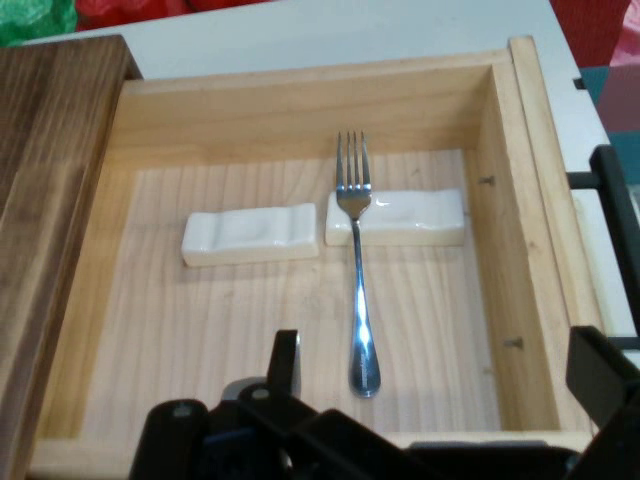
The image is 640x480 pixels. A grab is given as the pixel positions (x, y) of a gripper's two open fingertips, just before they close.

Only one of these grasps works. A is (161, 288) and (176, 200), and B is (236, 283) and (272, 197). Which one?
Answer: B

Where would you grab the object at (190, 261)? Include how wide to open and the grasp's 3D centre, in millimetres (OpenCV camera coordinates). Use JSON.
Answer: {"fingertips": [[251, 273], [255, 206]], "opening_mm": 63, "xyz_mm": [-54, 0, 484]}

